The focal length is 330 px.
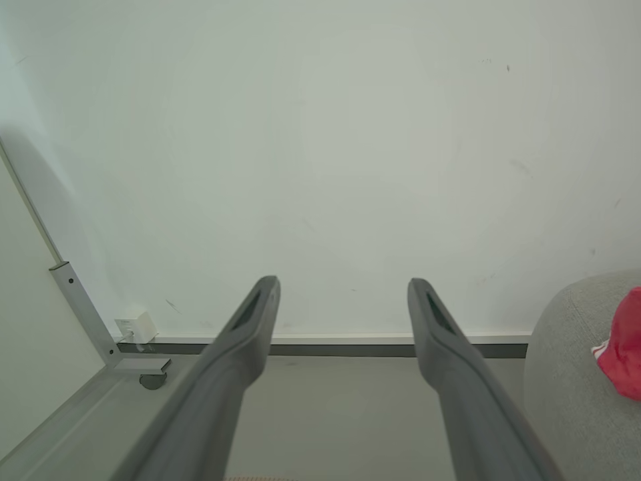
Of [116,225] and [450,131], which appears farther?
[116,225]

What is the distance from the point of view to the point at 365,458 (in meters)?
0.562

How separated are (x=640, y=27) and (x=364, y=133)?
43.4 centimetres

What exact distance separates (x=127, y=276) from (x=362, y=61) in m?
0.829

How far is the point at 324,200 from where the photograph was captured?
2.241ft

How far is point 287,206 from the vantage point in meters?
0.714

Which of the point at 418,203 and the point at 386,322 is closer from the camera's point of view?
the point at 418,203

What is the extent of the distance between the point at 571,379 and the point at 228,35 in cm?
73.2

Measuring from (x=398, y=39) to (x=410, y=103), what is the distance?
9.7 centimetres

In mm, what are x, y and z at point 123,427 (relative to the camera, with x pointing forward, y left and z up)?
(773, 473, -448)

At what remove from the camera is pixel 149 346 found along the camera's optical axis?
996mm

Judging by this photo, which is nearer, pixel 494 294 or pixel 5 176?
pixel 494 294

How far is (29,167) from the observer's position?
897 millimetres

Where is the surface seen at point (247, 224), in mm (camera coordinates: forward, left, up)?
(762, 165, 36)

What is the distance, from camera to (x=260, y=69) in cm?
62.5

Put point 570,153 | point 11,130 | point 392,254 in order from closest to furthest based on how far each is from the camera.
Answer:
1. point 570,153
2. point 392,254
3. point 11,130

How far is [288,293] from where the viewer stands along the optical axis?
0.804 metres

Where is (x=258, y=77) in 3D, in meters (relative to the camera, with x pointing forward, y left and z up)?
(0.632, 0.112, 0.299)

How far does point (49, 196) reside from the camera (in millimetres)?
917

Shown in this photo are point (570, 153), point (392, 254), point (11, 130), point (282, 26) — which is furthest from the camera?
point (11, 130)

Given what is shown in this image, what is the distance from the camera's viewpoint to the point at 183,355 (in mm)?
975

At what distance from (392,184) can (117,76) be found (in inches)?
23.89

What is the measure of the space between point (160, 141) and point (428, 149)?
564mm
